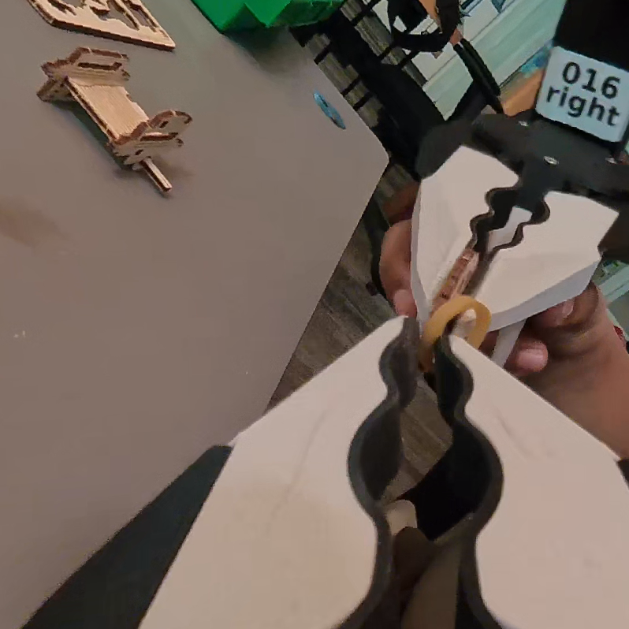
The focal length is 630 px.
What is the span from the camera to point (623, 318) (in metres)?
4.22

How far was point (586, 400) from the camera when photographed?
32.9cm

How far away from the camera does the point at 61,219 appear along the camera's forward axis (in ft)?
0.72

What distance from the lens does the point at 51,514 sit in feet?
0.50

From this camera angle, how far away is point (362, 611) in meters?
0.07

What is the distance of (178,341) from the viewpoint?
22.2cm

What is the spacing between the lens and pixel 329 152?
476mm

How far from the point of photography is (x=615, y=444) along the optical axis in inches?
13.31

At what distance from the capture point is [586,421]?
335 mm
